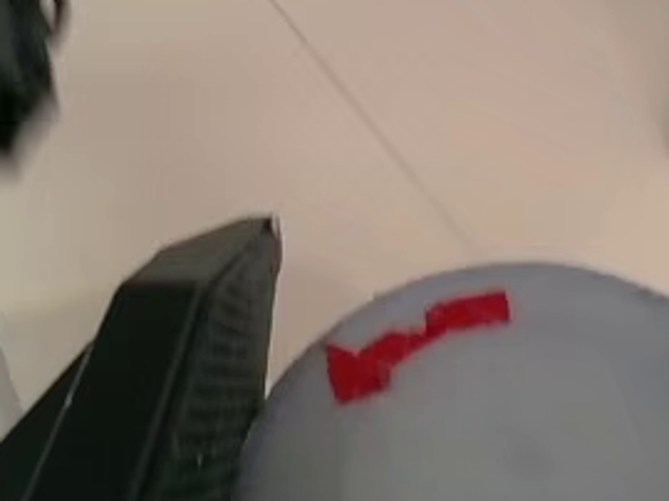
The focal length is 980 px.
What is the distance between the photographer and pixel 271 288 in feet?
0.313

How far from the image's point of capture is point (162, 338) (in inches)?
2.86

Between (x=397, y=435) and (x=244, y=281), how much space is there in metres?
0.019

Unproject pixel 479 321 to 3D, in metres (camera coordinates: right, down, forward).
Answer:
(0.013, 0.006, 0.085)

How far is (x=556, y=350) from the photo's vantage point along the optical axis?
83 millimetres

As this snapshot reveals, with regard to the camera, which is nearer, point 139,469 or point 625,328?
point 139,469

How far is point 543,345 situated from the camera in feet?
0.273

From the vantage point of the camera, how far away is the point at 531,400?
80 millimetres

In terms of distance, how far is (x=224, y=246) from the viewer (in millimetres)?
87

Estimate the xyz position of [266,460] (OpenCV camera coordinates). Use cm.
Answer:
(-0.5, 1.7, 8.1)

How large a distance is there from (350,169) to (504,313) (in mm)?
410

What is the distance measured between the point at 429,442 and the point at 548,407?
10mm

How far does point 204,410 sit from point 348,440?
0.041ft

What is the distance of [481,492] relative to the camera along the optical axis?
0.075 meters

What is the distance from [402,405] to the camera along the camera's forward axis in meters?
0.081

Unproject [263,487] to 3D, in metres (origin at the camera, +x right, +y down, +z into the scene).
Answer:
(-0.005, 0.018, 0.080)

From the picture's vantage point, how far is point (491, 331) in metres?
0.084
